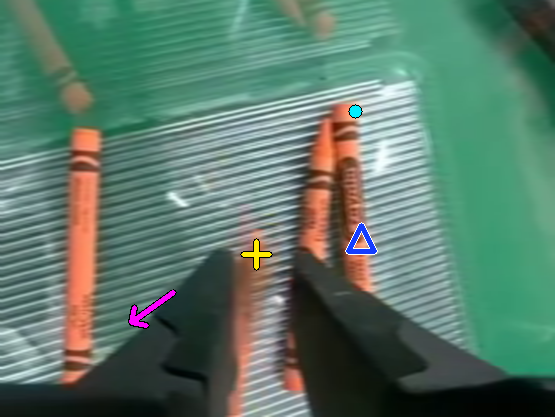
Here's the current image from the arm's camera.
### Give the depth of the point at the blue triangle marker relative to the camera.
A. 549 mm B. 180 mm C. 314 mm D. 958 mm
B. 180 mm

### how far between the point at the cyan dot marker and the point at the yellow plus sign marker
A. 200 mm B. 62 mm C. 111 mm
B. 62 mm

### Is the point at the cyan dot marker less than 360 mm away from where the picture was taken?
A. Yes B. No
A. Yes

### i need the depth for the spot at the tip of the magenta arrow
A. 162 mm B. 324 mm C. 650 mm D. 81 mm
A. 162 mm

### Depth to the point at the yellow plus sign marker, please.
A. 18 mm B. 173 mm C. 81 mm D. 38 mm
B. 173 mm

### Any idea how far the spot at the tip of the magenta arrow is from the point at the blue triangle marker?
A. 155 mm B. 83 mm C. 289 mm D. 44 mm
B. 83 mm

